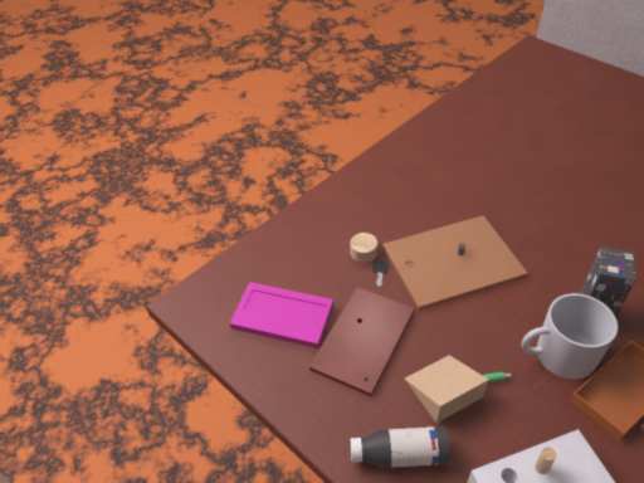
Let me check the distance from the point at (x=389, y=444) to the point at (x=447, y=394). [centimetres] approximately 11.3 centimetres
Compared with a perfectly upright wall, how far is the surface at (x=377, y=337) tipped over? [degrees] approximately 90 deg
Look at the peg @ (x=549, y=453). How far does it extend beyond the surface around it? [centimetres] approximately 4.1 centimetres
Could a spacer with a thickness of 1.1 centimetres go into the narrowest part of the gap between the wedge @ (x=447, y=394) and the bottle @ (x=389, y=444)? yes
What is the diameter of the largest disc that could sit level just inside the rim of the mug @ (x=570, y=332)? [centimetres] approximately 8.6 centimetres
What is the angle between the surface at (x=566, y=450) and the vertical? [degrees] approximately 90 deg
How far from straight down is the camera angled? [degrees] approximately 43 deg
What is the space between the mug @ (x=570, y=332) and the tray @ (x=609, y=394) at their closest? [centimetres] approximately 0.6 centimetres
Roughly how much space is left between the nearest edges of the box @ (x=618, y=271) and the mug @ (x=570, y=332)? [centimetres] approximately 1.5 centimetres
